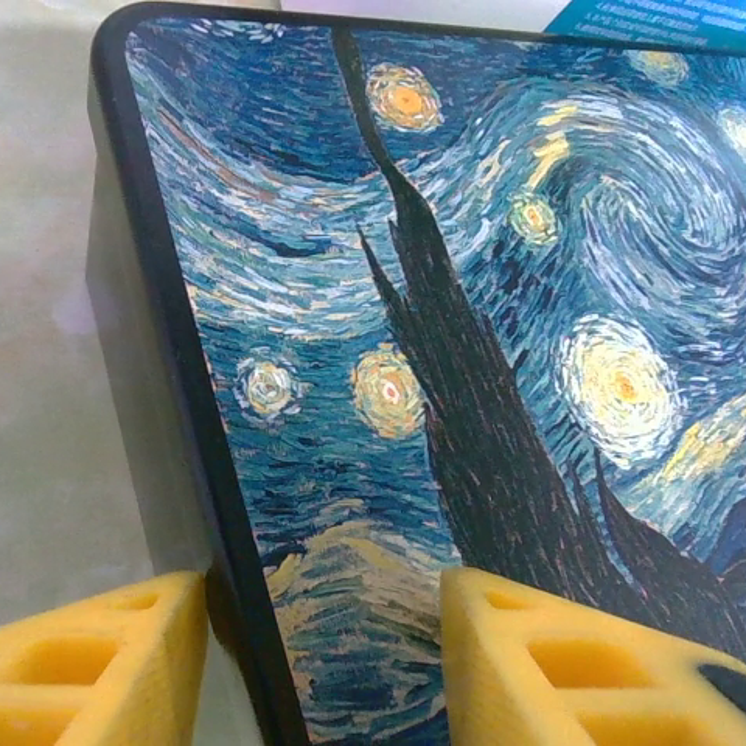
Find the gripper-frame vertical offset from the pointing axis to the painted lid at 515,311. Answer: Up: 2.6 cm
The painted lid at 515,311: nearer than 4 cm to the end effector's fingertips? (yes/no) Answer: No
